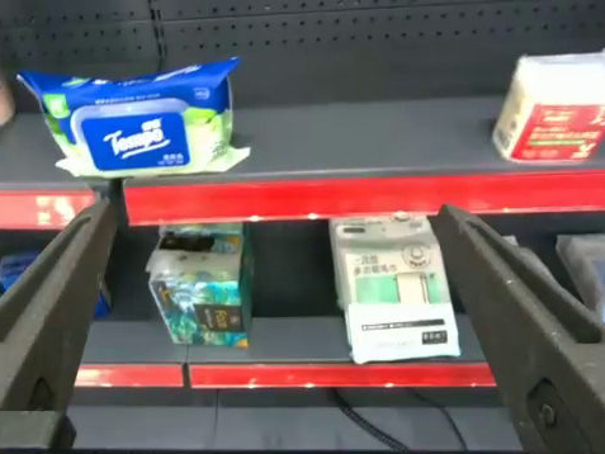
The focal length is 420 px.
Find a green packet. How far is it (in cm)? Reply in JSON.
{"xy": [143, 126], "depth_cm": 39.8}
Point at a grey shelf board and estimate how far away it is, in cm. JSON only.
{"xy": [406, 137], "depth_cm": 45.1}
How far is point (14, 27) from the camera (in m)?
0.626
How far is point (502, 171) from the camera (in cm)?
40.4
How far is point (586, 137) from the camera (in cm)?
38.1
